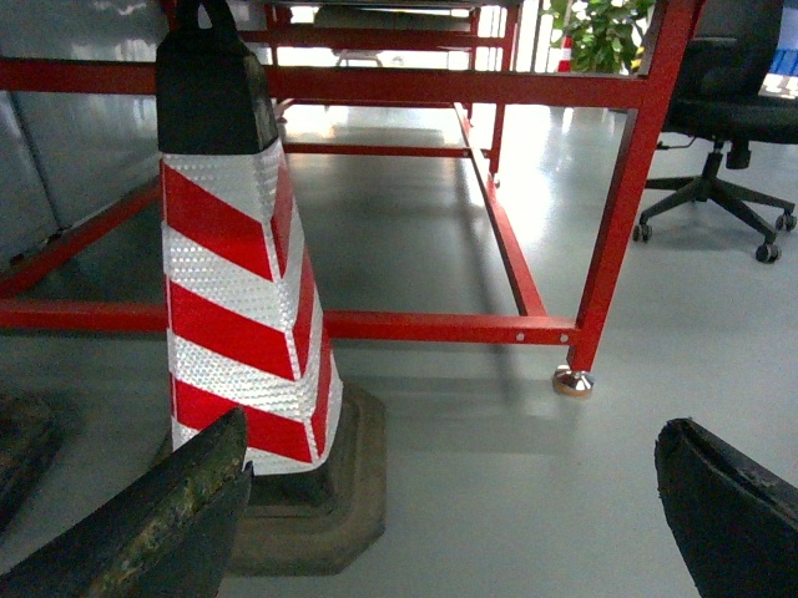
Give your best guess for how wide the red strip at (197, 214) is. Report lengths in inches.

Around 2.1 inches

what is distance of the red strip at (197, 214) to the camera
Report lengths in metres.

Around 0.521 metres

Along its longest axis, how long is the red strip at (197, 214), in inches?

Around 4.7 inches

